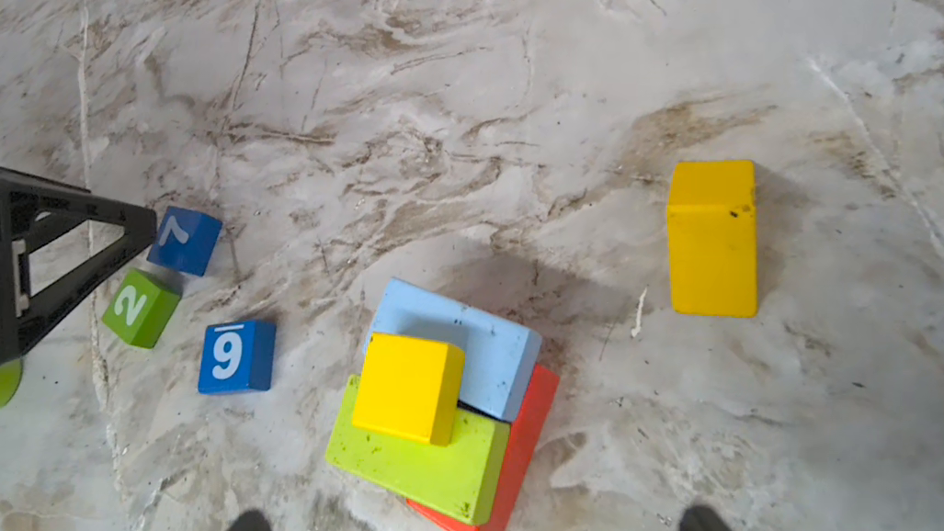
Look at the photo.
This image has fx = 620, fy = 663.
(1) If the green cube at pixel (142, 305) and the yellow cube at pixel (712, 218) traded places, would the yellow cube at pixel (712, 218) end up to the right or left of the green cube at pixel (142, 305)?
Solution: left
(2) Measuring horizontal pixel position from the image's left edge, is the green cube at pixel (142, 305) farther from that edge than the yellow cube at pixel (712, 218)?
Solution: no
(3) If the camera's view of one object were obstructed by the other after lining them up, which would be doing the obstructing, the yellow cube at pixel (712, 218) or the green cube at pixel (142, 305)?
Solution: the yellow cube
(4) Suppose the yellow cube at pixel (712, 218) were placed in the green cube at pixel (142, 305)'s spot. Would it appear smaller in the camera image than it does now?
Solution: yes
